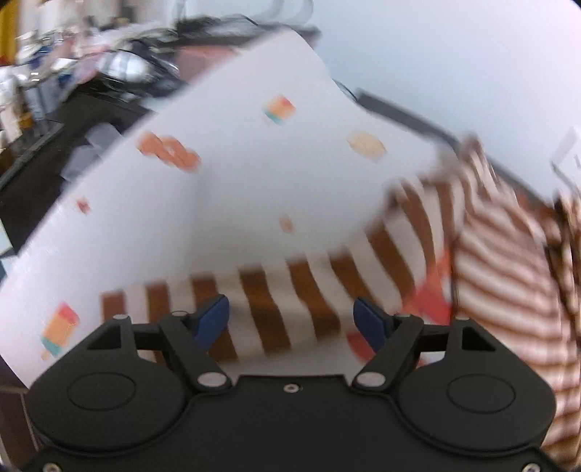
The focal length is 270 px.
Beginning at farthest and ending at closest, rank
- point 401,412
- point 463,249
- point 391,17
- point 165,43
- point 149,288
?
point 165,43
point 391,17
point 463,249
point 149,288
point 401,412

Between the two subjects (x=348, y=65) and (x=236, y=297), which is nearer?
(x=236, y=297)

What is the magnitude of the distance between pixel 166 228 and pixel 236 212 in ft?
0.208

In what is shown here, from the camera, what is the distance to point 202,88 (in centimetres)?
25.8

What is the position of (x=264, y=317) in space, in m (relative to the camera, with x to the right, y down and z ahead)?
(-0.019, 0.058, 0.187)

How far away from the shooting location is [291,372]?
0.169m

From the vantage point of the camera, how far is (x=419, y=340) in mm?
82

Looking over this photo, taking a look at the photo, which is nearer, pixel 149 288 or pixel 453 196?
pixel 149 288

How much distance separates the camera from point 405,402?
0.160 ft

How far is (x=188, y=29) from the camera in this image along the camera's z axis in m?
0.353

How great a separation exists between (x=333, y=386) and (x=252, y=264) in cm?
15.9

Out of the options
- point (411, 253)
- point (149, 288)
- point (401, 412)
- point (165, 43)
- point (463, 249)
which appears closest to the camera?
point (401, 412)

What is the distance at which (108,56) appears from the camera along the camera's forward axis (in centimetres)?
34.3

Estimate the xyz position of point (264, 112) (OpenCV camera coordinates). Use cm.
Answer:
(-3.3, -14.9, 30.4)

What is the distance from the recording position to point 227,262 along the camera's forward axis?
0.208 metres

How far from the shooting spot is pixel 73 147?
25.8 centimetres

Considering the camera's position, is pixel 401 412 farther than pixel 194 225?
No

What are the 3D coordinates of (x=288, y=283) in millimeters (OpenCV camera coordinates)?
(-2, 36, 206)

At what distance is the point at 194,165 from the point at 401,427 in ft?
0.866

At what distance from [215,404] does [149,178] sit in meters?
0.227

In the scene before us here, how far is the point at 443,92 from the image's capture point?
36.0 centimetres

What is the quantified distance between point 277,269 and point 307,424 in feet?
0.547

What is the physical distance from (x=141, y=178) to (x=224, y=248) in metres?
0.106
